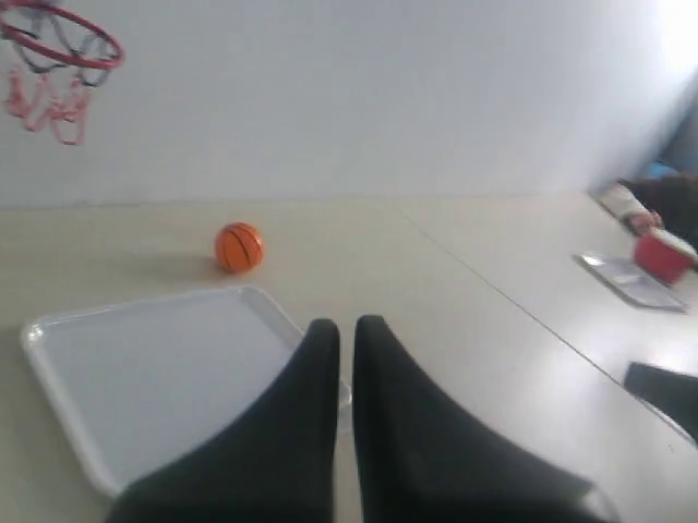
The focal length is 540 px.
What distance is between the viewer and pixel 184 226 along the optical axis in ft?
2.352

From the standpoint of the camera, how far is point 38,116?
562 mm

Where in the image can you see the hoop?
(67, 34)

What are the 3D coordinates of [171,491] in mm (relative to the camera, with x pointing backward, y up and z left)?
(-54, -26, 18)

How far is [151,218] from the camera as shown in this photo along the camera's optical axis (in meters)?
0.704

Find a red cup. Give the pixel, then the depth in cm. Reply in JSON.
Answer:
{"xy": [663, 256], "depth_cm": 135.4}

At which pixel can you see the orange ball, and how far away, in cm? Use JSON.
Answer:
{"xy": [239, 247], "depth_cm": 64.0}

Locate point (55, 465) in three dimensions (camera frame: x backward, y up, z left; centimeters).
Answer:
(-37.6, -15.9, 20.2)

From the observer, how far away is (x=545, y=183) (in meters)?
1.639

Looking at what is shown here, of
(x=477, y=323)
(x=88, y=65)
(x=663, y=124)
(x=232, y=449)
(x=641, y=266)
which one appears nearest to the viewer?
(x=232, y=449)

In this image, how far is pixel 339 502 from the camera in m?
0.442

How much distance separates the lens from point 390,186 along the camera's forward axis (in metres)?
1.086

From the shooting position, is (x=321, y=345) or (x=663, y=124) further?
(x=663, y=124)

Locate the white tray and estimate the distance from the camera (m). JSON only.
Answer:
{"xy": [132, 360], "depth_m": 0.484}

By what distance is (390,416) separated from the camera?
0.247 ft

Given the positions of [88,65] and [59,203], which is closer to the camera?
[88,65]

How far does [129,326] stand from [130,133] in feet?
0.810

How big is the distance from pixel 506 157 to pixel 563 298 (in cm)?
45.5

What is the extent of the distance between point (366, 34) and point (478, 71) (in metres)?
0.335

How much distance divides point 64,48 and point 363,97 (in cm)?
45.5

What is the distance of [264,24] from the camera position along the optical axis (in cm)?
67.0
